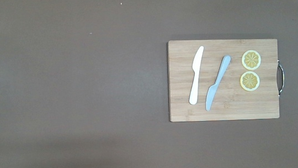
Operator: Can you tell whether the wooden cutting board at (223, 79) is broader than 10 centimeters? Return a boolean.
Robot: True
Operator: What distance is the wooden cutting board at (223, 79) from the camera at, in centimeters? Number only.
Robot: 62.9
